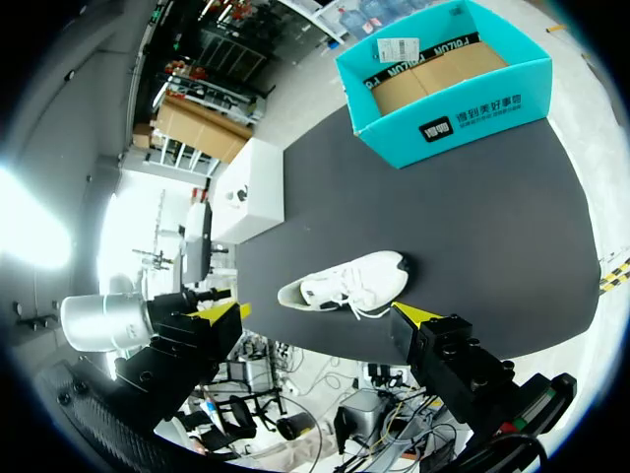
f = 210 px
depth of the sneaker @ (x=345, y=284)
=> ~1.2 feet
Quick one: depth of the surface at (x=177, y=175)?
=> ~14.2 feet
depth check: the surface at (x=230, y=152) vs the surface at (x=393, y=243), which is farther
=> the surface at (x=230, y=152)
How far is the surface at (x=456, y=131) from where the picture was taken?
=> ~0.9 feet
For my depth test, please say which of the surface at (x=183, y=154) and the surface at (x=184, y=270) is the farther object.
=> the surface at (x=183, y=154)
